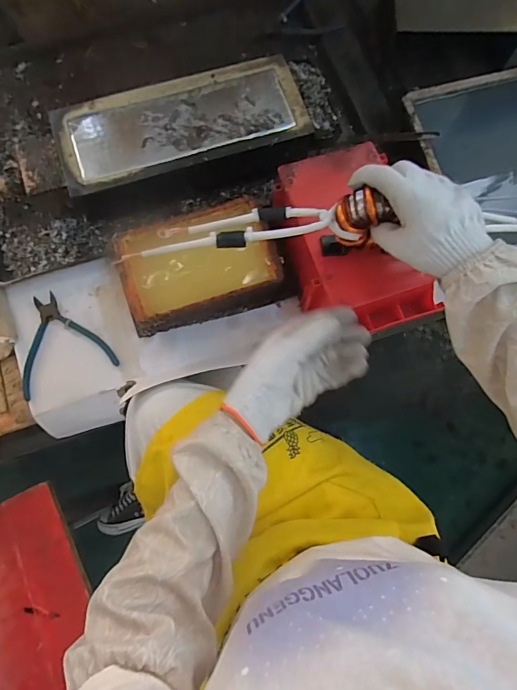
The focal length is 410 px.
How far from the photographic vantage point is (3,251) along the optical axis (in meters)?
0.610

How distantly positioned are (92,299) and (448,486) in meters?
1.229

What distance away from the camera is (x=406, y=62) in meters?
0.685

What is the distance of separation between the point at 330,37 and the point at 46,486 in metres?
0.844

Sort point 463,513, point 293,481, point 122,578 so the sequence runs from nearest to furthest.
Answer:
point 122,578, point 293,481, point 463,513

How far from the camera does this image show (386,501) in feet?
1.670

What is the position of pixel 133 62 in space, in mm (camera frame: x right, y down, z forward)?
(-212, -480, 697)

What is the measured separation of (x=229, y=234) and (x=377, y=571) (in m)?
0.336

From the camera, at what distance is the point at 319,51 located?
68.6cm

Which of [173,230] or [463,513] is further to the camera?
[463,513]

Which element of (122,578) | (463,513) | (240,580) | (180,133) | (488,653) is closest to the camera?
(488,653)

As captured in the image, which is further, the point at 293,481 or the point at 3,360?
the point at 3,360

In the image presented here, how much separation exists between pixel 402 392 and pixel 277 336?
1.084 metres

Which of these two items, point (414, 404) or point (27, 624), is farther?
point (414, 404)

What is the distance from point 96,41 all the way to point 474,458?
4.744 ft

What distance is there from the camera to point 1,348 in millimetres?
598

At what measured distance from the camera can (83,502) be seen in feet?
3.338

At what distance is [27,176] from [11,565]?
0.539m

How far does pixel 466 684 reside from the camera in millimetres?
196

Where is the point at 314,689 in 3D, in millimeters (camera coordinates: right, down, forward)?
(29, 180, 218)

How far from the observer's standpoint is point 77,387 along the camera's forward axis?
56.5cm

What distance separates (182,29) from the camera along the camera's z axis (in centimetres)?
70.3

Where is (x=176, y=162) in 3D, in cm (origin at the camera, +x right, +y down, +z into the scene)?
(-11.0, -24.6, 55.5)
